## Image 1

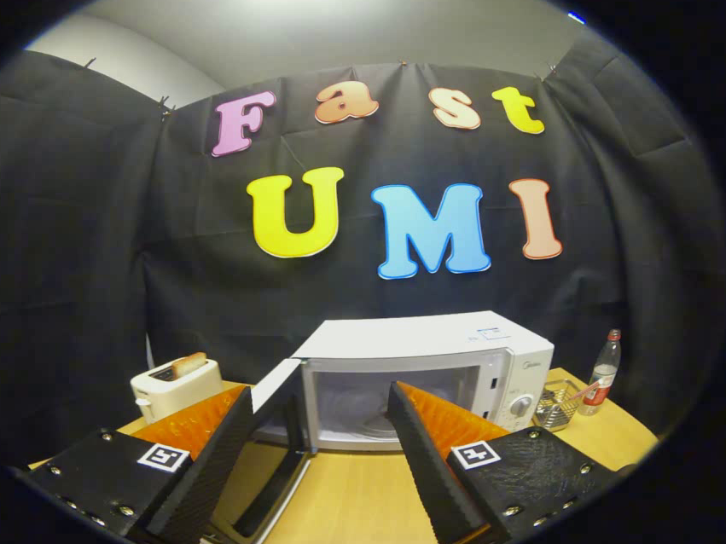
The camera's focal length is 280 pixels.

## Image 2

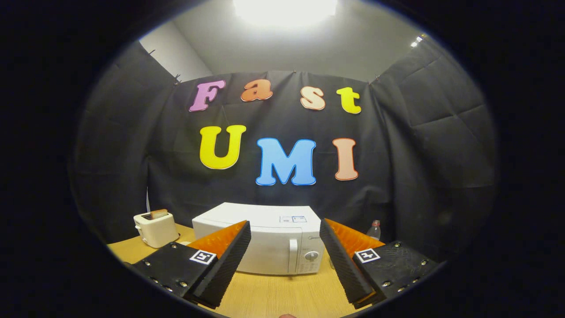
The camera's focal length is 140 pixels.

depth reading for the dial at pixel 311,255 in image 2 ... 12.7 inches.
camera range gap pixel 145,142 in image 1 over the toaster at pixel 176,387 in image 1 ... 12.7 inches.
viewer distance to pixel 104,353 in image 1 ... 21.5 inches.
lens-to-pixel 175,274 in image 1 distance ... 30.9 inches.
